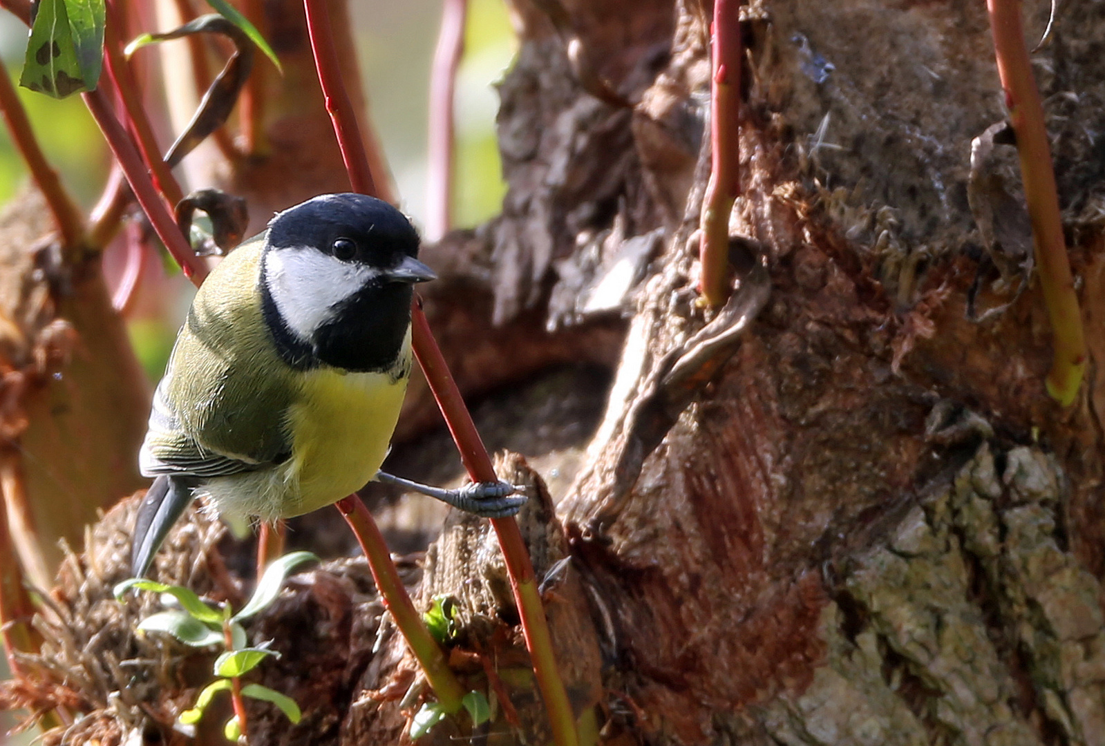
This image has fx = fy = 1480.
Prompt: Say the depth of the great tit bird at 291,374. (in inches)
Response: 12.2 in

